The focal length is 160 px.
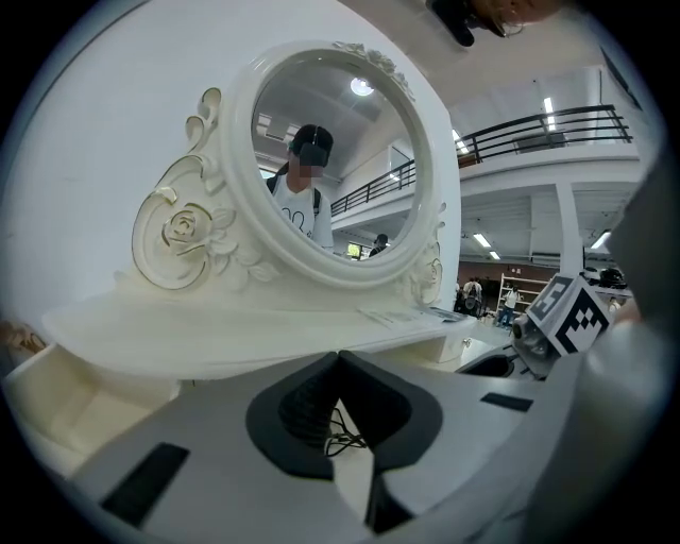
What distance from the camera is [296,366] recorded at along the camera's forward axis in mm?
82

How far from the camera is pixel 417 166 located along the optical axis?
1.361 feet

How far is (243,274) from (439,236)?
486mm

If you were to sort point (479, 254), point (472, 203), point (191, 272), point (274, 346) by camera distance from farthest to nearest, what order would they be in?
point (479, 254)
point (472, 203)
point (191, 272)
point (274, 346)

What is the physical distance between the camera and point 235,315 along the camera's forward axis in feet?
0.579

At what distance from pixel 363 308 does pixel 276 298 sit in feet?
0.537

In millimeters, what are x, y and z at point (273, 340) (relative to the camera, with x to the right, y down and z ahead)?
(-65, 71, 145)

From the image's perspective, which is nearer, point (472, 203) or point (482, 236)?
point (472, 203)

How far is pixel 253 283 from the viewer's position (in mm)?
207

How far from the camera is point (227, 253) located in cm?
18.5

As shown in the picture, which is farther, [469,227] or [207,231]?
[469,227]

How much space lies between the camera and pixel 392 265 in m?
0.316

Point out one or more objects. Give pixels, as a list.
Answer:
- mezzanine railing (499, 138)
- ornate vanity mirror (330, 158)

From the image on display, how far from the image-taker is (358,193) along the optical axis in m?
4.129

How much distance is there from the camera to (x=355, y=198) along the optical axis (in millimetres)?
4190

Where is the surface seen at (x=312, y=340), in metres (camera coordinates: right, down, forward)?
(-0.027, 0.074, 0.158)

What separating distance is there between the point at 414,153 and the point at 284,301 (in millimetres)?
557

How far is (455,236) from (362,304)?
57.5 centimetres
